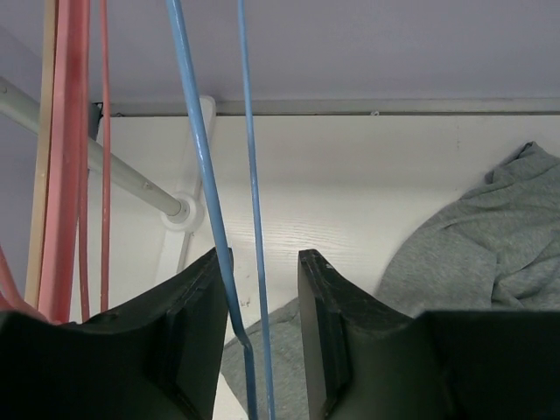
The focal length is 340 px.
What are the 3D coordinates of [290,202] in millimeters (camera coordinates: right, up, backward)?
(21, 18, -494)

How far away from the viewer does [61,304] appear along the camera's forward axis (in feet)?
0.55

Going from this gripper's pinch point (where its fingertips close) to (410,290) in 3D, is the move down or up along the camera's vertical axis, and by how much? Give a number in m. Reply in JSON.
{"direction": "down", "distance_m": 0.078}

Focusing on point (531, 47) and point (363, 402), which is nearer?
point (363, 402)

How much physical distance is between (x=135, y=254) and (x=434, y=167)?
0.45 m

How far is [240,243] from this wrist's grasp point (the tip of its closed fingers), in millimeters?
345

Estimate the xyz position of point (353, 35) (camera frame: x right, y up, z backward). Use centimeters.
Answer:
(9.2, 21.7, -40.9)

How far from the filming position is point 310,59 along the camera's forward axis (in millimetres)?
455

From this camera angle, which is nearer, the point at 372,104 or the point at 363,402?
the point at 363,402

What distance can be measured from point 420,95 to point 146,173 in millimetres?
437

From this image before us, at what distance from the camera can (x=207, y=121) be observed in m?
0.53

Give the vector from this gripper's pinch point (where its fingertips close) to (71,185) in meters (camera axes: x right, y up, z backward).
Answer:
(-0.106, 0.033, -0.035)

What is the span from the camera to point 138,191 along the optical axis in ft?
1.22

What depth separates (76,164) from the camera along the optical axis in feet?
0.63

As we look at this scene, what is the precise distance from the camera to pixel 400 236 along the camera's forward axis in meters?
0.46

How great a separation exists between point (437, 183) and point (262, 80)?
0.954ft

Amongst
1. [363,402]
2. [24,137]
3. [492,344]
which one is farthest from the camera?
[24,137]

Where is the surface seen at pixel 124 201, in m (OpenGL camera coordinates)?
(-0.239, 0.021, -0.536)

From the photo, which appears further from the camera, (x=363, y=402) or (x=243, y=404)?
(x=243, y=404)

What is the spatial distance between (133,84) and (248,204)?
0.28 m

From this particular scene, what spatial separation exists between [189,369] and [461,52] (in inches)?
19.08

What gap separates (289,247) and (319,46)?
26.5 cm

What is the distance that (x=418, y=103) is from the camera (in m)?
0.51

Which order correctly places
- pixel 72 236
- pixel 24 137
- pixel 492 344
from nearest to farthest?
pixel 492 344, pixel 72 236, pixel 24 137

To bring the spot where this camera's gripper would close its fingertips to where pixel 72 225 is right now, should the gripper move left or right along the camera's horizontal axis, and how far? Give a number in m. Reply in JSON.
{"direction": "left", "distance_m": 0.103}

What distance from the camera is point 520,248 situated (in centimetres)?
40.8

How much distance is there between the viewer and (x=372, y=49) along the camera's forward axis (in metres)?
0.43
